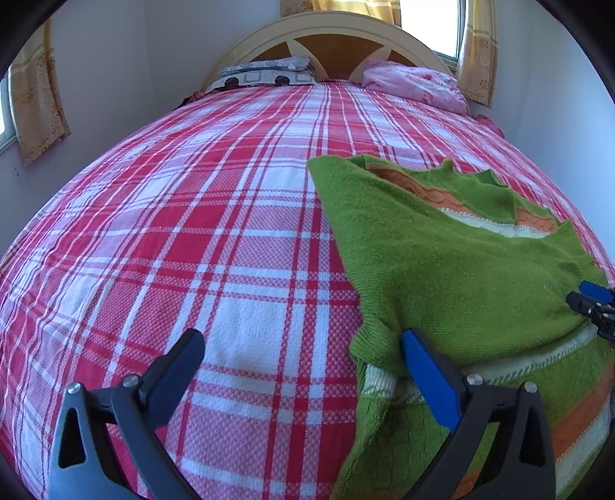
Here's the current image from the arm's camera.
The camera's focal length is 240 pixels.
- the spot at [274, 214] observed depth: 18.8cm.
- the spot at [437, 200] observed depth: 20.6cm.
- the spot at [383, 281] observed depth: 11.3cm.
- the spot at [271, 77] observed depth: 93.8cm.
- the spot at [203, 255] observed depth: 15.9cm.
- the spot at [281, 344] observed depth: 11.7cm.
